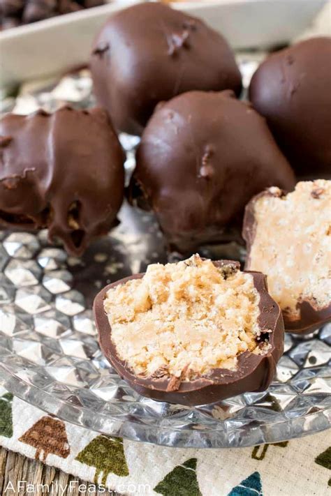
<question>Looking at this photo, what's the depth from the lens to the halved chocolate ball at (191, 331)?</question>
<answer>Its depth is about 0.183 m.</answer>
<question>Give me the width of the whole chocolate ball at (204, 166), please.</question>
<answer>Approximately 0.036 m.</answer>
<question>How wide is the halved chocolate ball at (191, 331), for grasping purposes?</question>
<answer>Around 0.037 m across.</answer>
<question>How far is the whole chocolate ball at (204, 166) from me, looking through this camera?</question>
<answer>The depth is 0.208 m.</answer>
